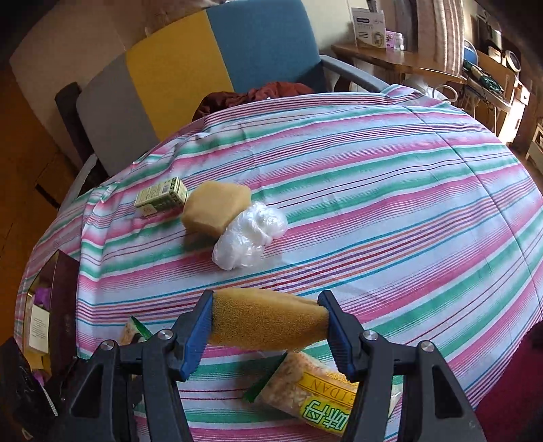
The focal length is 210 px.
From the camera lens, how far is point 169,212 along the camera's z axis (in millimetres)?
263

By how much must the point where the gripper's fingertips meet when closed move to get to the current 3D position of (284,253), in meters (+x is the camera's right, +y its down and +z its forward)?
(0.015, -0.021, 0.066)

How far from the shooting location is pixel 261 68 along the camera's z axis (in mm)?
597

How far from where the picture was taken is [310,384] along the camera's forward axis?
110 mm

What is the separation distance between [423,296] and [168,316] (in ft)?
0.80

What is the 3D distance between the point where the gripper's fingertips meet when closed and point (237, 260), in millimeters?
62

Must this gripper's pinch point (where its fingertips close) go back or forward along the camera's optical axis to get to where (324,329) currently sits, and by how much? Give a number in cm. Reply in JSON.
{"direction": "back", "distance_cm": 3.0}

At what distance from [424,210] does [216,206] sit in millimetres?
226

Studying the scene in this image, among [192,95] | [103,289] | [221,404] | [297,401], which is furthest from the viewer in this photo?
[192,95]

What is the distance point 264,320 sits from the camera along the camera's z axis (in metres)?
0.11

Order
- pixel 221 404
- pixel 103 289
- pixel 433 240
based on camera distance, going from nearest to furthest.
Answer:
pixel 221 404 → pixel 433 240 → pixel 103 289

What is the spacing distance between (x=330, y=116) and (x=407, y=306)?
310 millimetres

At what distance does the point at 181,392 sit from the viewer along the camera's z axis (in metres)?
0.14

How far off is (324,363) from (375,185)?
193 mm

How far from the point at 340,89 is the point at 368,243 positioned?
3.761ft

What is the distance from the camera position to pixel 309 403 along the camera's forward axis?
10.2 cm

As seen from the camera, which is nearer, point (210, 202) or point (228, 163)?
point (210, 202)

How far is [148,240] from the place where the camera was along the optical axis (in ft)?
0.80

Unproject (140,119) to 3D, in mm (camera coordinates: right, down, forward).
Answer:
(-538, -501, 660)

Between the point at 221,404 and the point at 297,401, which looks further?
the point at 221,404

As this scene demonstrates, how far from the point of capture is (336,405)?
0.318 ft

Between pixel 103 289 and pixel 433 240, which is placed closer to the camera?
pixel 433 240

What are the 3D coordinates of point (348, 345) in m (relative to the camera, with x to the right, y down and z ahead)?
(0.032, 0.043, 0.070)

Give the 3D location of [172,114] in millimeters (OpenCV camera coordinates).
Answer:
(-386, -501, 680)

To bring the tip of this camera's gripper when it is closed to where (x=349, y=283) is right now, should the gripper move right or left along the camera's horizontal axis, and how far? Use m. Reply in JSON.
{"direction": "right", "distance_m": 0.070}

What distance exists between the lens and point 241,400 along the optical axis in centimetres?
13.1

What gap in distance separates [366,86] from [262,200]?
19.65 inches
